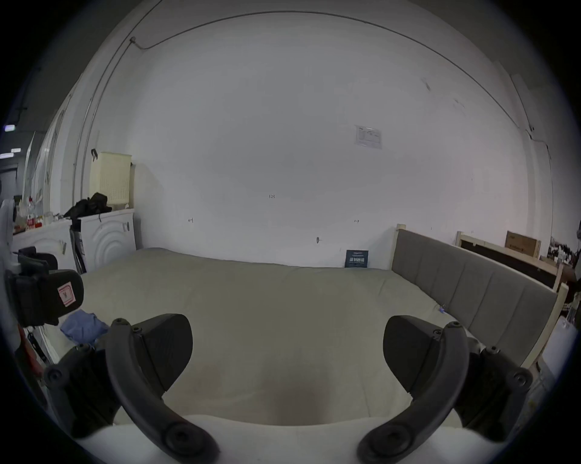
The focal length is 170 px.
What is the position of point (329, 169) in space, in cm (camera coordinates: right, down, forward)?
(27.2, -43.5, 111.7)

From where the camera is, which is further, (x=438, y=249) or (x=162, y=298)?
(x=438, y=249)

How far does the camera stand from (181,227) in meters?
1.208

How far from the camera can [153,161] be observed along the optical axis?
111.8cm

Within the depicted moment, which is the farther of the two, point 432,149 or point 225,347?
point 432,149

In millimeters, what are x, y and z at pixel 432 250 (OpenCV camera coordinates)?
(748, 95, 705)

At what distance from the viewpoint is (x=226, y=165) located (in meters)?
1.119

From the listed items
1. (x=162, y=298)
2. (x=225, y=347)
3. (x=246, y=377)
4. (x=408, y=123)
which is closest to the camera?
(x=246, y=377)

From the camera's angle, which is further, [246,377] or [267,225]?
[267,225]

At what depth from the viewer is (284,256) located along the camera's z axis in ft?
4.011

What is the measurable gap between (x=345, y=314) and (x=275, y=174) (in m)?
0.942

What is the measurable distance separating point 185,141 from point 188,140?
3.1cm

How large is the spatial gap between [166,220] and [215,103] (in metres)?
1.034

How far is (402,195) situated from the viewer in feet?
3.706

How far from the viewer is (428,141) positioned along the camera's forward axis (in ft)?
3.372

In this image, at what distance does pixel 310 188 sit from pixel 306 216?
191mm

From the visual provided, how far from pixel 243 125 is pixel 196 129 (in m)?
0.399

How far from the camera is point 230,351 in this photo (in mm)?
402

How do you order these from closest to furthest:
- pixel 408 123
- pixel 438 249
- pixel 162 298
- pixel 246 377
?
pixel 246 377, pixel 162 298, pixel 438 249, pixel 408 123

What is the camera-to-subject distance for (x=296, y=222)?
3.883 feet

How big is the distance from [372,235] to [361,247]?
0.123m

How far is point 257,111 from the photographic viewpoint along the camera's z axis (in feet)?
3.406

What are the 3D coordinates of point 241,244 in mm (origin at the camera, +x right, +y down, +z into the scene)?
(-354, 87, 1213)
